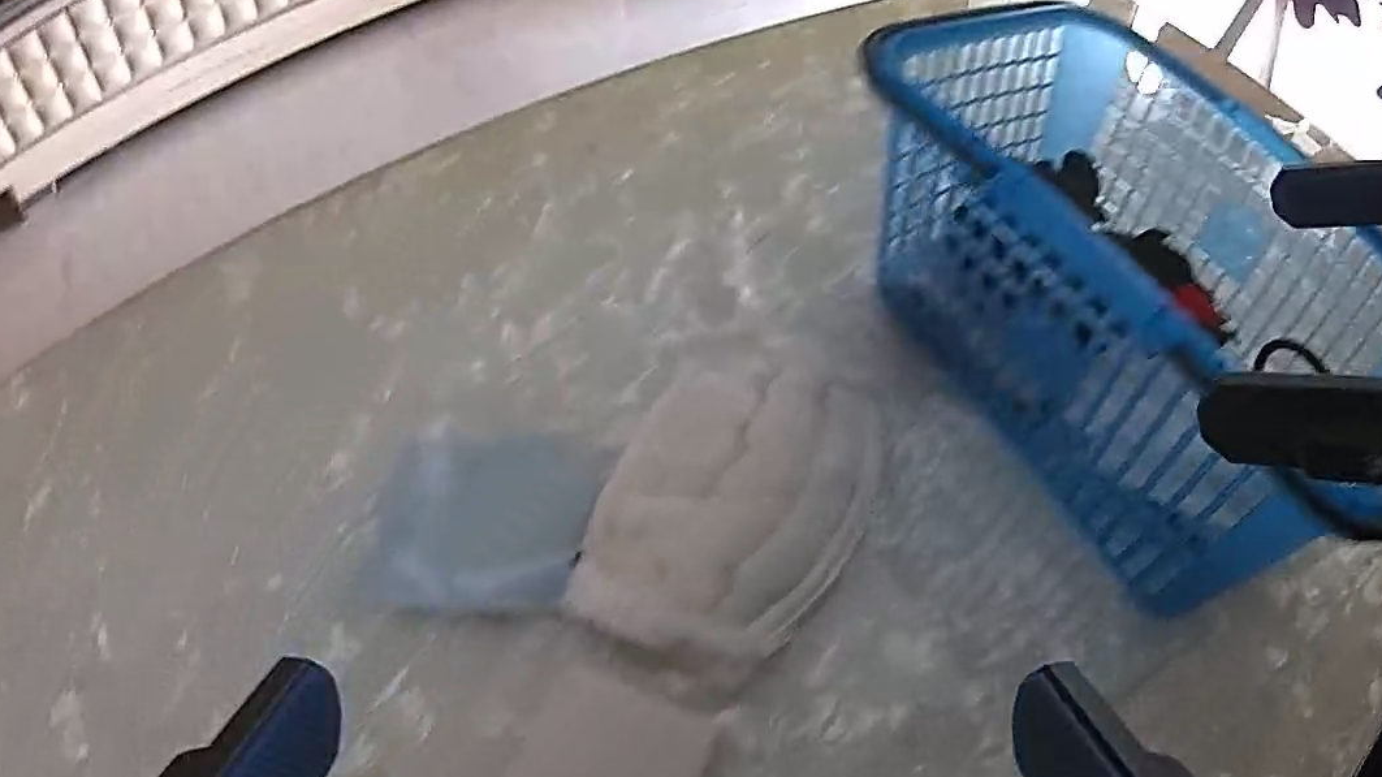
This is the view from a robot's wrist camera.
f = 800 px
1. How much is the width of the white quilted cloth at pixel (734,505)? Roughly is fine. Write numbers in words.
nine centimetres
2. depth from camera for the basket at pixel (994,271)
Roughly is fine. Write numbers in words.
twenty-eight centimetres
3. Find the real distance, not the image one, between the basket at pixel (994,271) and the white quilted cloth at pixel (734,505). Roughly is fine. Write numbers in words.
thirteen centimetres
